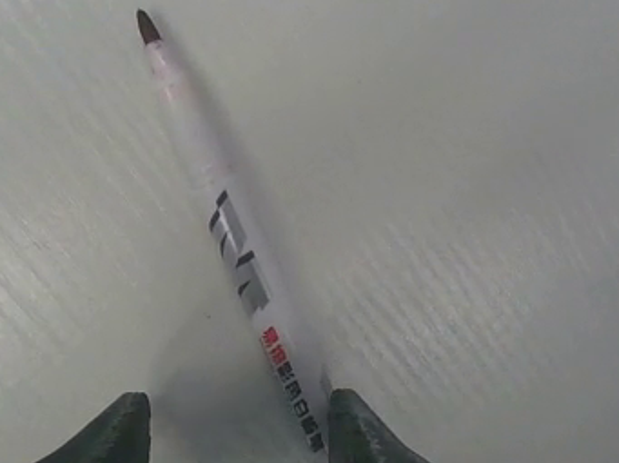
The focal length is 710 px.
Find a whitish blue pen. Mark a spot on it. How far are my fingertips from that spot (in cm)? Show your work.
Where the fingertips would meet: at (238, 404), depth ~ 14.8 cm
Whitish blue pen: at (255, 271), depth ~ 14.8 cm
Forward = object depth - fingertip depth = 14.8 - 14.8 = 0.0 cm
Right of the fingertips ~ 0.3 cm
Down from the fingertips ~ -2.8 cm
Distance = sqrt(forward**2 + right**2 + down**2) = sqrt(0.0**2 + 0.3**2 + (-2.8)**2) = 2.8 cm
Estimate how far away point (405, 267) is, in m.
0.15
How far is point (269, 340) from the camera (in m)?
0.15
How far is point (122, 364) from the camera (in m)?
0.15
